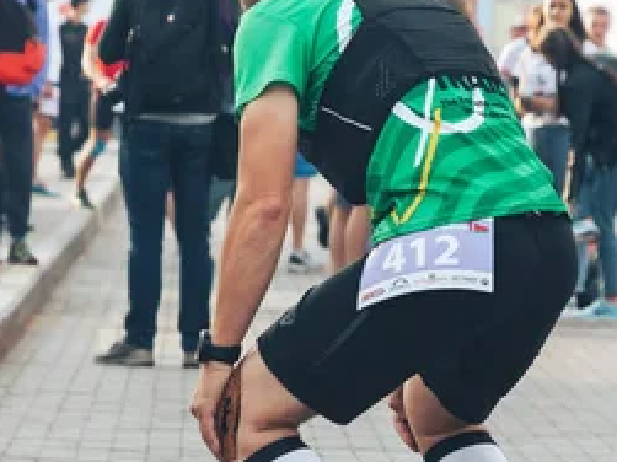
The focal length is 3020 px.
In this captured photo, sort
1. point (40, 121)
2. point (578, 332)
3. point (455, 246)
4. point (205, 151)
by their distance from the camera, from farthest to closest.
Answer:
point (40, 121) > point (578, 332) > point (205, 151) > point (455, 246)

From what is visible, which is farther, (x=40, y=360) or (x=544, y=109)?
(x=544, y=109)

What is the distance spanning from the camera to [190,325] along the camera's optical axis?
1270 cm

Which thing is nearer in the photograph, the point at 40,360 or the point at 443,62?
the point at 443,62

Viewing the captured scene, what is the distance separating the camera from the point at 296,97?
5575mm

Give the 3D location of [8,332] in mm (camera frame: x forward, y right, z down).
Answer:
(13335, -1323, 450)

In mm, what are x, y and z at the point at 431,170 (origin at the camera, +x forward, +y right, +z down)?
(5573, 227, -111)

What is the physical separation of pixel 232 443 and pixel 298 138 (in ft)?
1.93

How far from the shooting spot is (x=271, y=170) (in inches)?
216

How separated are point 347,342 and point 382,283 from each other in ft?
0.41

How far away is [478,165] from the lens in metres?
5.60

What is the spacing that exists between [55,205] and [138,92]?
12879mm

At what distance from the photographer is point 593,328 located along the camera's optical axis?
15.8m

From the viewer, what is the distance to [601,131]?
16.1 metres

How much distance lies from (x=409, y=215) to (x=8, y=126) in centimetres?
1064

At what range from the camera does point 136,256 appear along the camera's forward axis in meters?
12.5

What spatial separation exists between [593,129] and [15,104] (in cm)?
307

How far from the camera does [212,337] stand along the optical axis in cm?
560

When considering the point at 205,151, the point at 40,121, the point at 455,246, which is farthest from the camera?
the point at 40,121

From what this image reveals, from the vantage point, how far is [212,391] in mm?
5637

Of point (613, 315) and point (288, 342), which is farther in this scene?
point (613, 315)

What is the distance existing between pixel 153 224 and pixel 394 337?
271 inches

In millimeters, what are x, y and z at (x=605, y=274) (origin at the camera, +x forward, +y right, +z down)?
(16193, 1595, 231)
